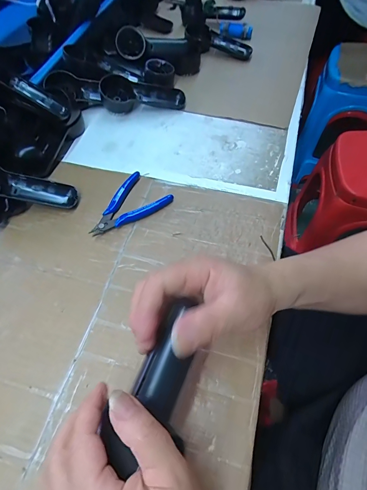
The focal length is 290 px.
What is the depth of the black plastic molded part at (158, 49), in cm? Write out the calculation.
Endpoints: (115, 42), (200, 60)
Real size ≈ 17.4 cm
Apparent size = √((200 − 115)² + (60 − 42)²) = 87 px
Distance = focal length × real size ÷ apparent size = 290 × 17.4 ÷ 87 = 58.0 cm
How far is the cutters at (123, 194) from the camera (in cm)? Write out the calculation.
Endpoints: (136, 172), (93, 236)
Real size ≈ 11.1 cm
Apparent size = √((136 − 93)² + (236 − 172)²) = 77 px
Distance = focal length × real size ÷ apparent size = 290 × 11.1 ÷ 77 = 41.8 cm
